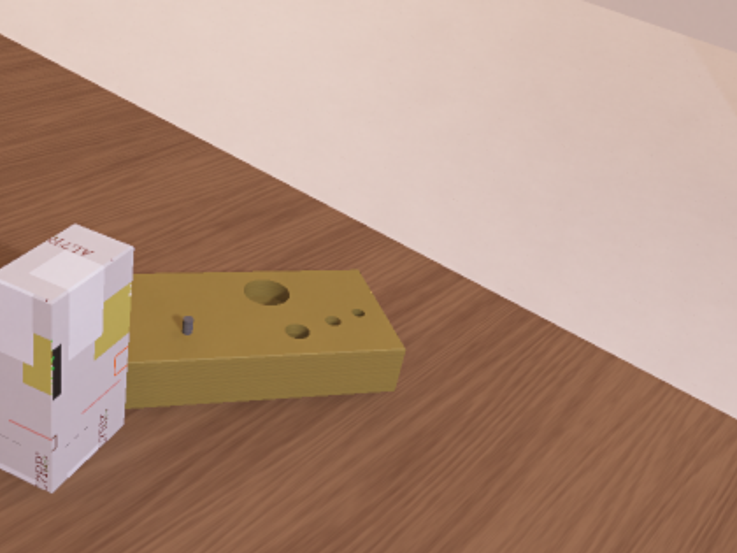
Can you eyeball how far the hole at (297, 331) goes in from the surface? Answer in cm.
0.5 cm
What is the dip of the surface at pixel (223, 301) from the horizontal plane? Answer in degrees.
0 deg
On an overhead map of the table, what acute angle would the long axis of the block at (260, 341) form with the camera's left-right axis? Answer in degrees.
19 deg
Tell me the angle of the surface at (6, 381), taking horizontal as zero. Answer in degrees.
90 deg
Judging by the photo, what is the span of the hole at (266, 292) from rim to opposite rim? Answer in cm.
2.2 cm
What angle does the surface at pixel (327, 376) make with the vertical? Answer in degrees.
0 deg
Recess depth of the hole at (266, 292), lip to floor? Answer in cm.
0.9 cm
